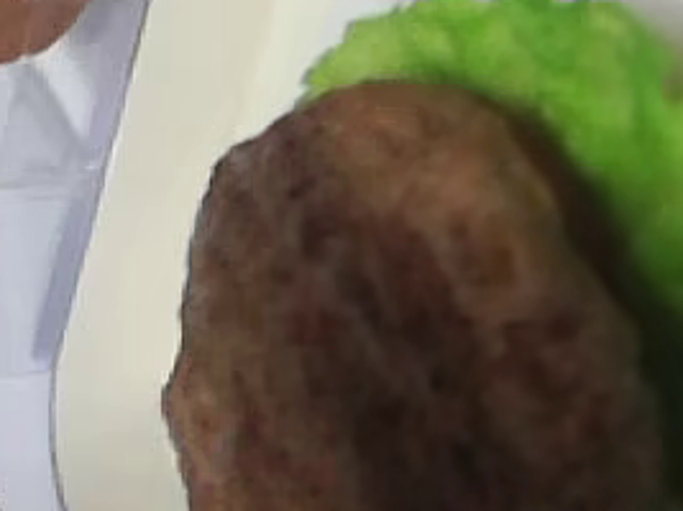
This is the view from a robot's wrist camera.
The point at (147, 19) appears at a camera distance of 255 millimetres.
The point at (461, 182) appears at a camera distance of 145 millimetres.
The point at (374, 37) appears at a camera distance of 186 millimetres.
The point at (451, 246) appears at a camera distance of 143 millimetres.
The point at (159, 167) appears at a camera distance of 275 millimetres.
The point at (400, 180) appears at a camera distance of 151 millimetres.
